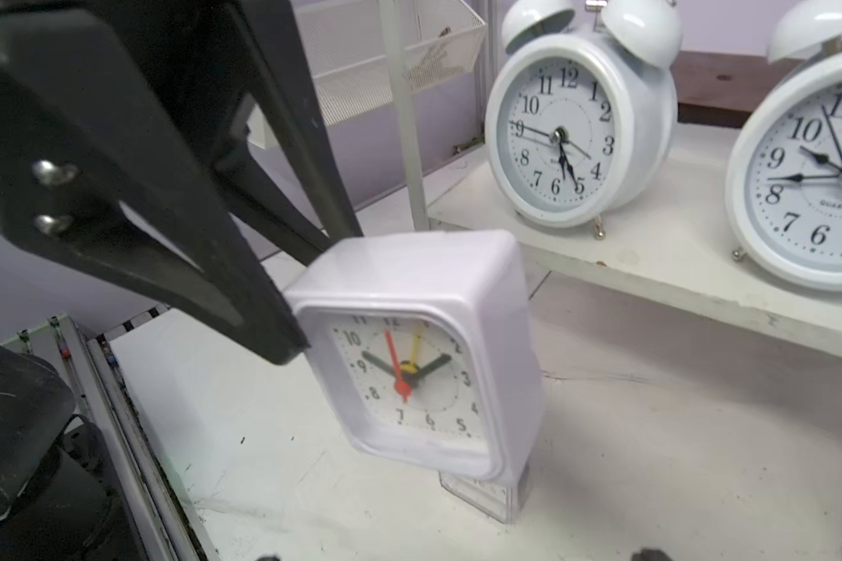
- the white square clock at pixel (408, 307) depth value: 9.5 cm
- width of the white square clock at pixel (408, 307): 6.4 cm
